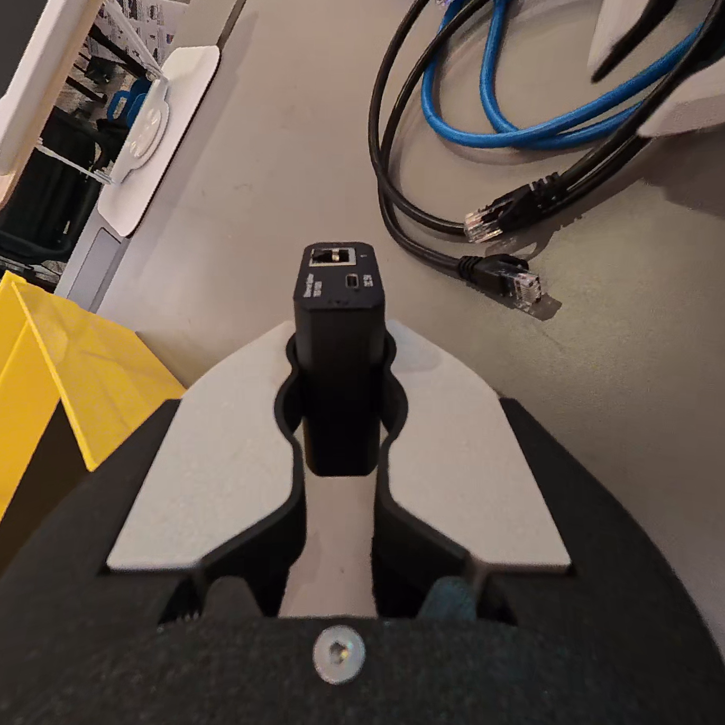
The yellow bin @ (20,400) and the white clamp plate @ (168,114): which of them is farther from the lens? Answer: the white clamp plate
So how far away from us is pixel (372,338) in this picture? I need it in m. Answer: about 0.098 metres
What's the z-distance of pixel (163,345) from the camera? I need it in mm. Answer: about 353 millimetres
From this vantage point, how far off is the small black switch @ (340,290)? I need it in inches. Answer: about 3.9 inches
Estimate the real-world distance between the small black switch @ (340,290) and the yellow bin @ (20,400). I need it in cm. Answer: about 39.1 centimetres
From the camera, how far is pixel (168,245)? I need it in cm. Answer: about 39.6 centimetres
